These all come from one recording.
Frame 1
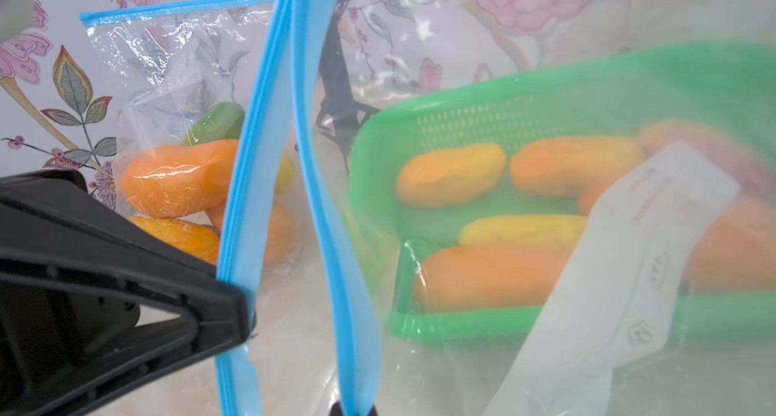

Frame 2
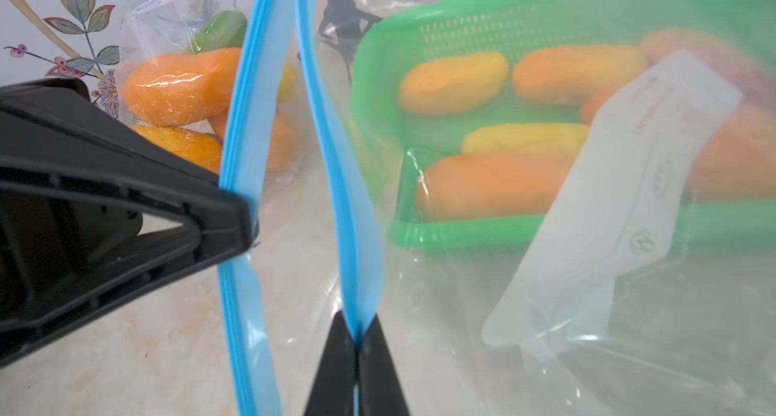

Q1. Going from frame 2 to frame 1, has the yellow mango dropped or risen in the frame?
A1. dropped

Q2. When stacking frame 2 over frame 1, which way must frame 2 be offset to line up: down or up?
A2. down

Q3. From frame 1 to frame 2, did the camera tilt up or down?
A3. down

